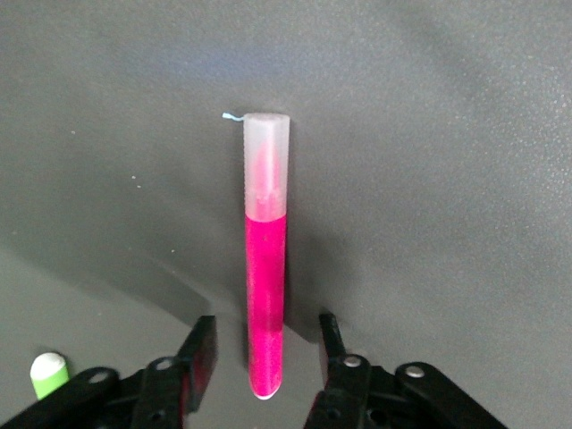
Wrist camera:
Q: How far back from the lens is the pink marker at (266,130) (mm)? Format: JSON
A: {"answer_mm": 113}
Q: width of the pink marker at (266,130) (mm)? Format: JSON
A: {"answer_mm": 15}
